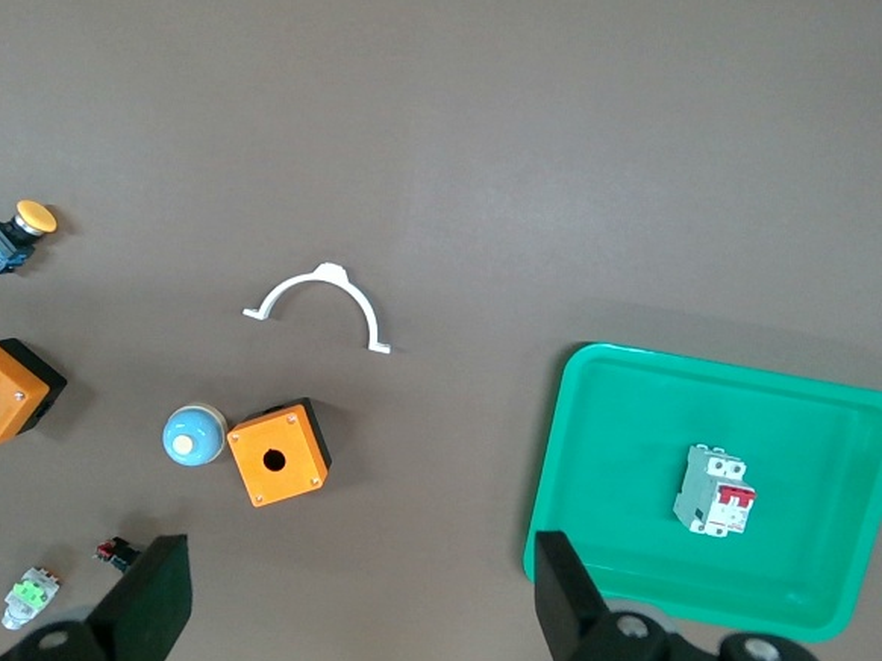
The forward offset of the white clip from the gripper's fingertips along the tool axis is 0.432 m.
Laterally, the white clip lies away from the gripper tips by 0.057 m left.
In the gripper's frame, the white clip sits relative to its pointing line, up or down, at 0.066 m up.
